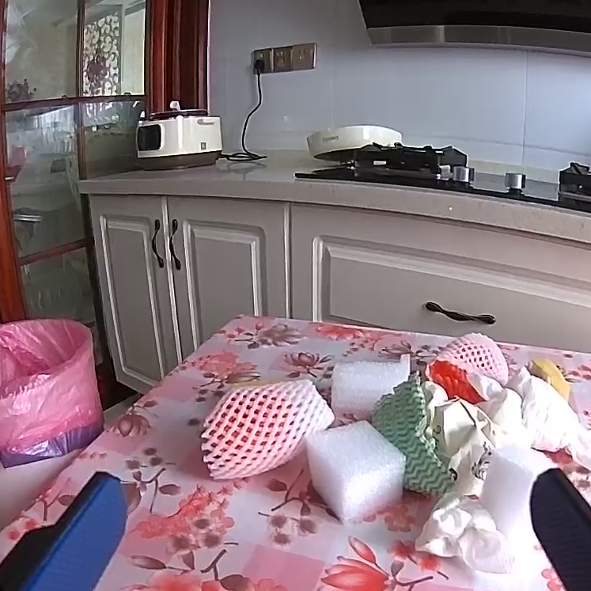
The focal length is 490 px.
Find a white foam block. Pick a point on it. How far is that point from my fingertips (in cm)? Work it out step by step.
Where the fingertips would meet: pixel (328, 467), depth ≈ 13.1 cm
White foam block: pixel (354, 467), depth ≈ 37.7 cm
Ahead = object depth − fingertip depth = 37.7 − 13.1 = 24.6 cm
Right of the fingertips ≈ 2.0 cm
Down from the fingertips ≈ 6.6 cm
Total distance = √(ahead² + right² + down²) = √(24.6² + 2.0² + 6.6²) = 25.5 cm
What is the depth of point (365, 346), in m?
0.694
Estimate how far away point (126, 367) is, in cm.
151.7
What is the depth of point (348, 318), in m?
0.973
